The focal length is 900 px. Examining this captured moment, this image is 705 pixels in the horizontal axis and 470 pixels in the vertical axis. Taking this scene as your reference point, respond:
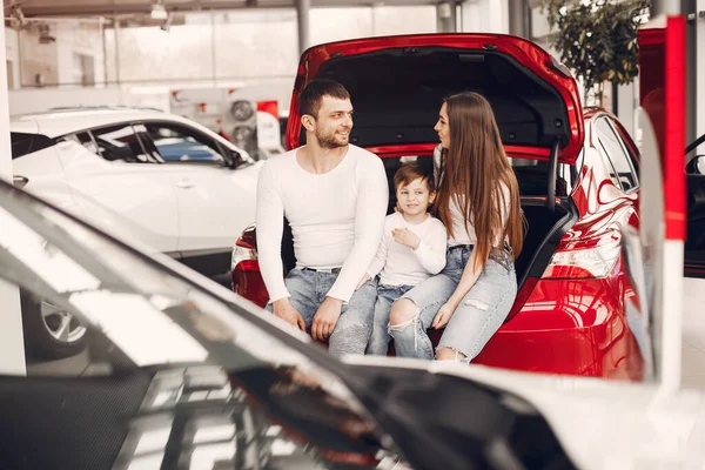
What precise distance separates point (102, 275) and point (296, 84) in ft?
8.31

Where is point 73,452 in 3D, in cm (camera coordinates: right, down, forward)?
(-37, 29, 118)

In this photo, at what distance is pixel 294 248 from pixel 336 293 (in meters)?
0.39

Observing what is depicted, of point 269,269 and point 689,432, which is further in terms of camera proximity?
point 269,269

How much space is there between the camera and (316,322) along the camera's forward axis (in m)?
3.03

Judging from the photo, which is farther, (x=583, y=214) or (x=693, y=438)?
(x=583, y=214)

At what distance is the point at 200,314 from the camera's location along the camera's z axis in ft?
3.81

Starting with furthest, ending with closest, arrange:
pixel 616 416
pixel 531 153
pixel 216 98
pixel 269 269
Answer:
pixel 216 98 > pixel 531 153 > pixel 269 269 > pixel 616 416

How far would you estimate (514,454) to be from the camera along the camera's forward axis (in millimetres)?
1123

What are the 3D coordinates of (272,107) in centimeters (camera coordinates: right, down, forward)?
(-137, -217, 1528)

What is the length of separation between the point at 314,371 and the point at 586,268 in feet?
6.07

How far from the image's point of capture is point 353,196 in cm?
320

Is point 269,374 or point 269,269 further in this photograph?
point 269,269

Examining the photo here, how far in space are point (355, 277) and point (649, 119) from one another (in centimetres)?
131

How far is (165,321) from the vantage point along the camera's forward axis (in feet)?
3.79

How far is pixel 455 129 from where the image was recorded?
3207mm

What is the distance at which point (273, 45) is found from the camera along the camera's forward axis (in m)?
19.4

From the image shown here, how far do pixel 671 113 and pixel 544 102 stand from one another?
76.9 inches

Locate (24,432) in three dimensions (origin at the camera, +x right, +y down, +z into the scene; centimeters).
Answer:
(-46, 27, 124)

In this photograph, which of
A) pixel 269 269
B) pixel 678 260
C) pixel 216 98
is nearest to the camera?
pixel 678 260

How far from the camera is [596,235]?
294cm

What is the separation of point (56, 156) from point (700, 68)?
6.77m

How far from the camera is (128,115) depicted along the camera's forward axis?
6773 millimetres
